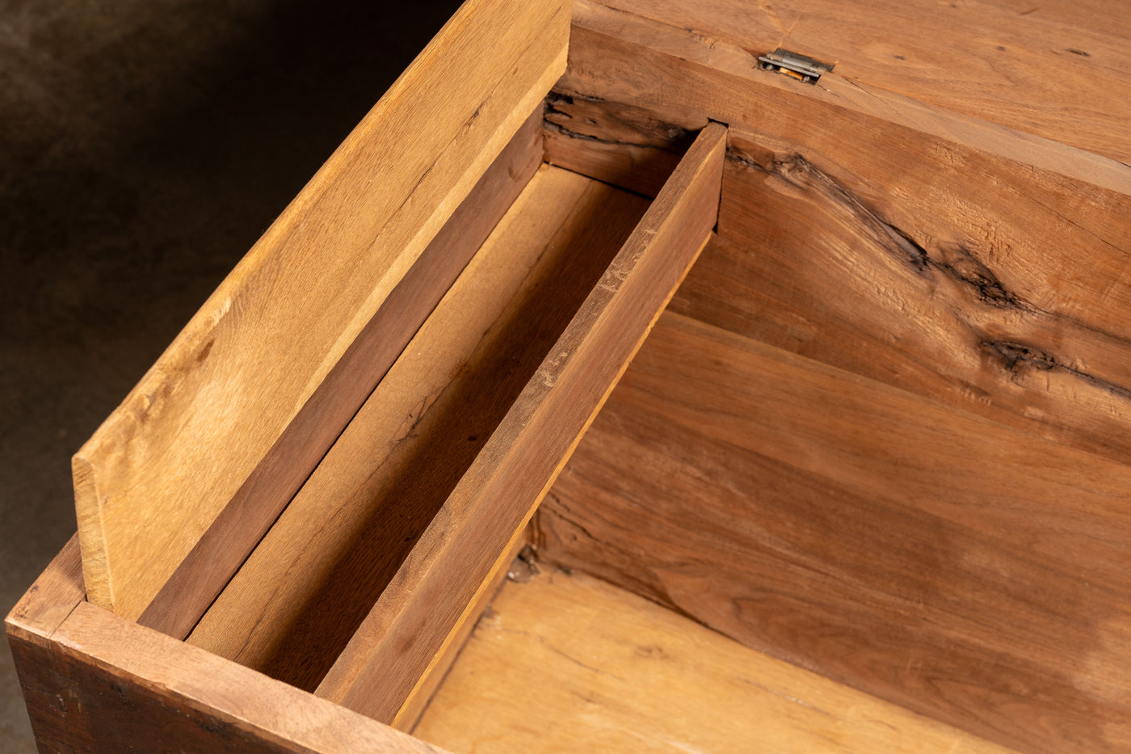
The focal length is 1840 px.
Query: How much does the hinge plate measure along its longest side?
Result: Roughly 0.047 m.
Query: How distant is the hinge plate seen at column 794, row 65 from the wooden plank seen at column 531, row 445?
Result: Roughly 0.315 m.
